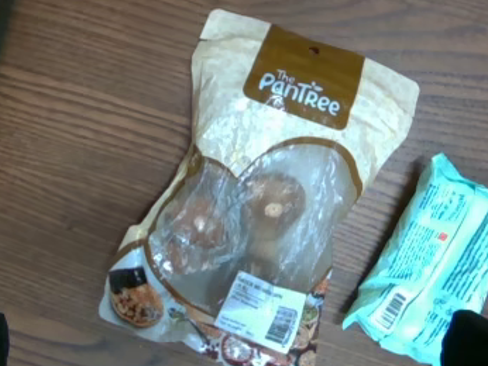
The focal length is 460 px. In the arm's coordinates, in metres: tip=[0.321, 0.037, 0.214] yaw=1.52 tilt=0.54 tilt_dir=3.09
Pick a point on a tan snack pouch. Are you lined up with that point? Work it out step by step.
Tan snack pouch: at (216, 280)
Spot straight below the gripper: (218, 248)
Error right in the picture ≈ -0.001 m
Error up in the picture ≈ -0.020 m
Picture right, in the arm's axes = (cos(yaw), sin(yaw)) = (cos(1.52), sin(1.52)) = (0.051, 0.999)
Picture up, in the arm's axes = (-sin(yaw), cos(yaw)) = (-0.999, 0.051)
Move = error right × picture right + error up × picture up = -0.001 × (0.051, 0.999) + (-0.020) × (-0.999, 0.051) = (0.020, -0.002) m
New position = tip + move = (0.321, 0.037) + (0.020, -0.002) = (0.341, 0.035) m
Distance to move = √(0.020² + (-0.002)²) = 0.02010 m
Lined up (within 0.02 m)? 0.02010 ≥ 0.02, so no
